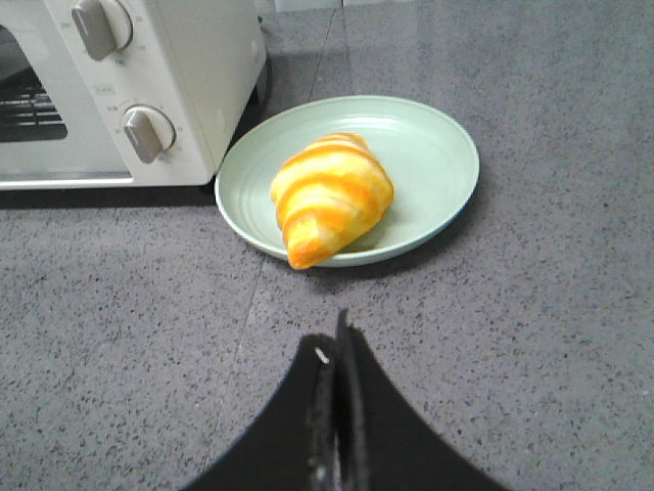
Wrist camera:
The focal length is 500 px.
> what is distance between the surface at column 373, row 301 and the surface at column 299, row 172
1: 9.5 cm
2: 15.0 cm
1
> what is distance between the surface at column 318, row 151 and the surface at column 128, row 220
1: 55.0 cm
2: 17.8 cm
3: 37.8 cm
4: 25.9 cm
2
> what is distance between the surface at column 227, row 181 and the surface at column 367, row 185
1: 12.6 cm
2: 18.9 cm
1
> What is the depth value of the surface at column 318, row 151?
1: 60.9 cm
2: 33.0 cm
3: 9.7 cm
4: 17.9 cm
2
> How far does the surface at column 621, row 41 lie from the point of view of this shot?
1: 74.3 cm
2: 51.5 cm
2
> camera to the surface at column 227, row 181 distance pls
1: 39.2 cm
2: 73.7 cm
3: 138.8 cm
1
